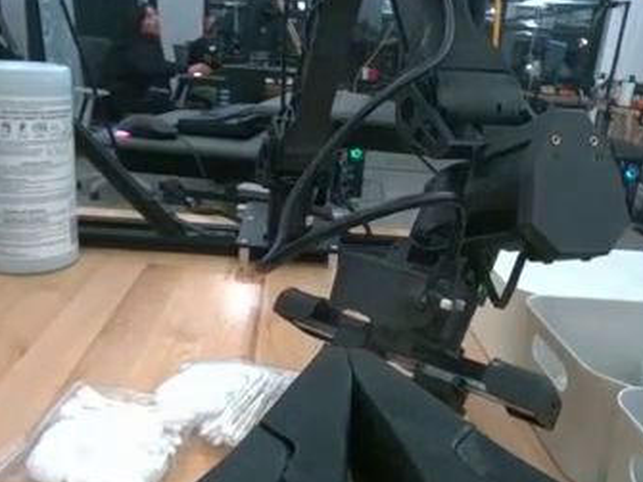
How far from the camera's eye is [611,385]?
1.149ft

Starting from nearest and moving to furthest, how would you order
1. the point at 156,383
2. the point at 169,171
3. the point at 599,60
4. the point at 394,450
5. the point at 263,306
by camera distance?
the point at 394,450
the point at 156,383
the point at 263,306
the point at 169,171
the point at 599,60

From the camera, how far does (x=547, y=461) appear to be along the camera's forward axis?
15.71 inches

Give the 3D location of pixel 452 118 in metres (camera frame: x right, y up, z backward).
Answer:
(0.086, 0.081, -0.416)

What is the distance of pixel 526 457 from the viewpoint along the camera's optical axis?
0.40 meters

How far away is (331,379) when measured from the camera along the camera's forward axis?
88mm

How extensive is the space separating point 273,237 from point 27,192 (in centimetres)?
27.1

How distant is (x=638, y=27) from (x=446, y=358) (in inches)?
200.72

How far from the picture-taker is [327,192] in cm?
74.2

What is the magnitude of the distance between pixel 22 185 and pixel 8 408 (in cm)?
27.9

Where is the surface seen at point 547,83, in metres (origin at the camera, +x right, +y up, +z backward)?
(1.709, 1.188, -4.768)

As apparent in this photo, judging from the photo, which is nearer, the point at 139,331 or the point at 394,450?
the point at 394,450

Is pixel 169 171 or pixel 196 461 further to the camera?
pixel 169 171

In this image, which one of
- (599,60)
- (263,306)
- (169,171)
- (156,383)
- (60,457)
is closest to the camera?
(60,457)

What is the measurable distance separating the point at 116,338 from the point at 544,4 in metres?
4.98

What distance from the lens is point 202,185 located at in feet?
3.62

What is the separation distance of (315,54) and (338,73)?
3.1 cm

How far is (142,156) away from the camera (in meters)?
1.08

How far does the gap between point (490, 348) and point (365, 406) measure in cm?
46.9

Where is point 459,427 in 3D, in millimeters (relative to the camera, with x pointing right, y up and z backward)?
(16, -22, -73)

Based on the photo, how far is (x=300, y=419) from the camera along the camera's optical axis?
0.243ft

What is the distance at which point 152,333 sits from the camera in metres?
0.52

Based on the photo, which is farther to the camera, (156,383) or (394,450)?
(156,383)
